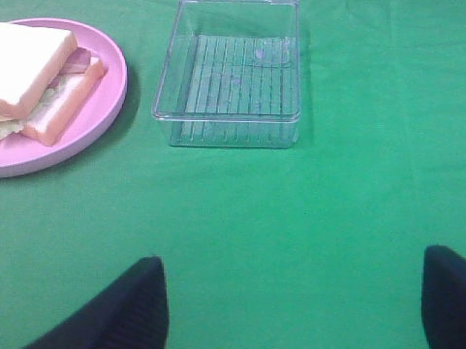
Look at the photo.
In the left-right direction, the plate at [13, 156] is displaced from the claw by 236 mm to the left.
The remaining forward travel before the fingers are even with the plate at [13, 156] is 308 mm.
